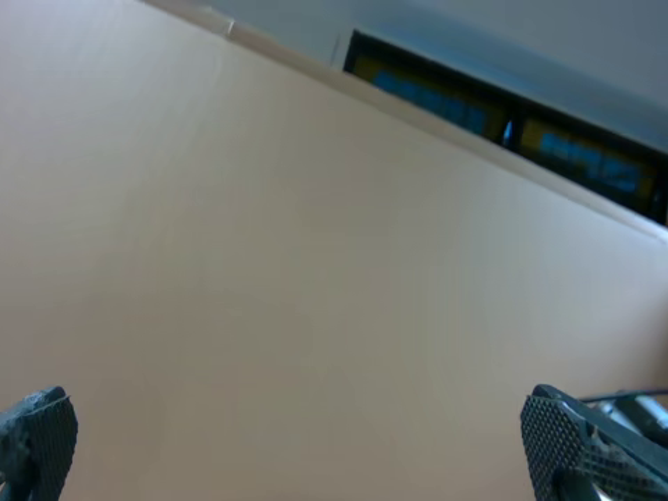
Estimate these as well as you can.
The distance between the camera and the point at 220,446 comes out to 61.6cm.
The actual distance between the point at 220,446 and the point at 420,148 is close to 55.5cm.
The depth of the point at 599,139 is 273.2cm.
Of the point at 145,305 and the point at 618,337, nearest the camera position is the point at 145,305.
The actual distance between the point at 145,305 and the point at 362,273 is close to 31.9cm.
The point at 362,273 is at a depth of 70.0cm.
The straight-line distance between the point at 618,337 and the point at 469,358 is 31.9cm.
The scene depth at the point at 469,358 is 75.0cm.
